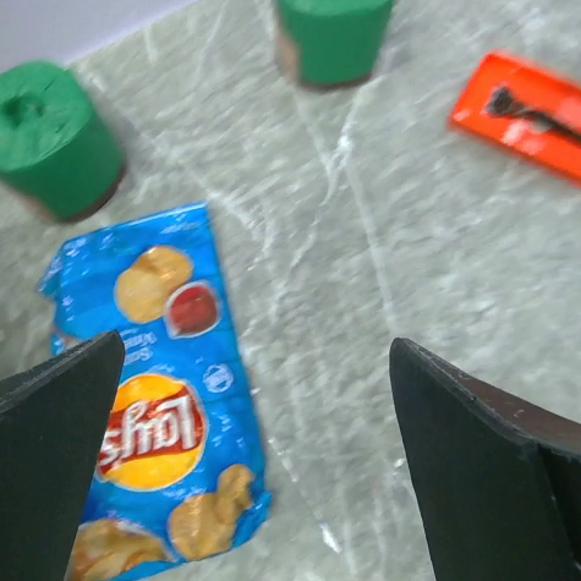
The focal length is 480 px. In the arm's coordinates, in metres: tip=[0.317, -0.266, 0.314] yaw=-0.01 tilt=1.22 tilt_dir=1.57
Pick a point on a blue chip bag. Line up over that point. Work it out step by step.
Blue chip bag: at (177, 494)
Going straight down, the gripper lands at: (273, 421)
Error right in the picture ≈ -0.077 m
Error up in the picture ≈ -0.062 m
Picture right, in the arm's axes = (cos(yaw), sin(yaw)) = (cos(-0.01), sin(-0.01)) = (1.000, -0.010)
Picture up, in the arm's axes = (-sin(yaw), cos(yaw)) = (0.010, 1.000)
Move = error right * picture right + error up * picture up = -0.077 * (1.000, -0.010) + (-0.062) * (0.010, 1.000) = (-0.078, -0.061) m
Target = tip + move = (0.317, -0.266) + (-0.078, -0.061) = (0.239, -0.327) m
Distance to move = sqrt((-0.078)^2 + (-0.061)^2) = 0.099 m
Lined up before moving (within 0.02 m)? 0.099 >= 0.02, so no
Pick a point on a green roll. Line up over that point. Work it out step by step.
Green roll: at (31, 125)
Going straight down, the gripper lands at: (273, 421)
Error right in the picture ≈ -0.207 m
Error up in the picture ≈ 0.233 m
Picture right, in the arm's axes = (cos(yaw), sin(yaw)) = (cos(-0.01), sin(-0.01)) = (1.000, -0.010)
Picture up, in the arm's axes = (-sin(yaw), cos(yaw)) = (0.010, 1.000)
Move = error right * picture right + error up * picture up = -0.207 * (1.000, -0.010) + 0.233 * (0.010, 1.000) = (-0.205, 0.235) m
Target = tip + move = (0.317, -0.266) + (-0.205, 0.235) = (0.112, -0.031) m
Distance to move = sqrt((-0.205)^2 + 0.235^2) = 0.312 m
Lined up before moving (within 0.02 m)? 0.312 >= 0.02, so no
